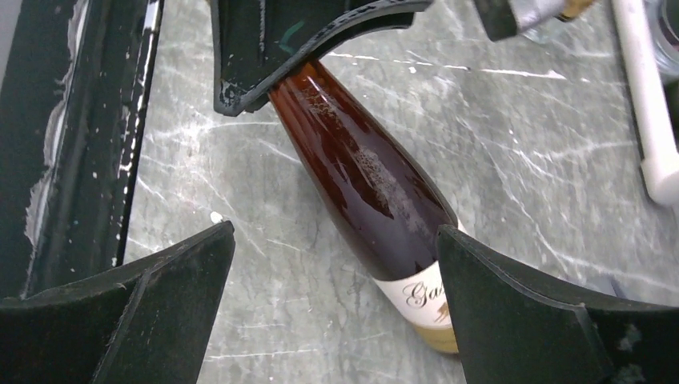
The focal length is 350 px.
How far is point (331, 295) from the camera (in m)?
0.308
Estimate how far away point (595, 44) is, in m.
0.400
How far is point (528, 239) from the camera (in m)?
0.342
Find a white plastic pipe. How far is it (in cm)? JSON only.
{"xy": [660, 156], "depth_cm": 35.0}
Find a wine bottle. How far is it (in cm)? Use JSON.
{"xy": [387, 206], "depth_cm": 20.4}
